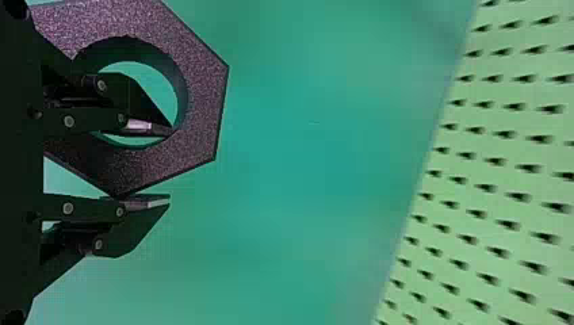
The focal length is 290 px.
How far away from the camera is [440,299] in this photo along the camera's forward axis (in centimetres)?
55.9

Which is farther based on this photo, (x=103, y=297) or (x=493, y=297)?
(x=103, y=297)

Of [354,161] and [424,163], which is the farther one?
[424,163]

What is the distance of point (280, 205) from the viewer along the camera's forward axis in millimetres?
578

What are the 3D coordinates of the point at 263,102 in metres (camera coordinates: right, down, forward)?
(-0.046, -0.116, 0.541)

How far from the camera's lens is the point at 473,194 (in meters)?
0.54

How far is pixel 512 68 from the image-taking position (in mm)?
522

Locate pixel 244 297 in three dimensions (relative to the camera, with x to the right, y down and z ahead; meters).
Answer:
(-0.090, 0.269, 0.592)

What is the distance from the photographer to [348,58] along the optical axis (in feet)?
1.77

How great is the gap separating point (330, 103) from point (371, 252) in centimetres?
33.9

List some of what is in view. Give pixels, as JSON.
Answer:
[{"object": "nut", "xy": [202, 102]}]

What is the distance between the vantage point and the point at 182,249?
1.850 ft

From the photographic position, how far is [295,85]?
1.782 feet

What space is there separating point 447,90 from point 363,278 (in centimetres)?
44.2

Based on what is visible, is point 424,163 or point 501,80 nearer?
point 501,80

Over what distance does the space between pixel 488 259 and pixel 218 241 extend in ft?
1.61

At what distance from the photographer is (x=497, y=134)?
52.6 cm

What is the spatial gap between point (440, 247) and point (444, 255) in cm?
1.6
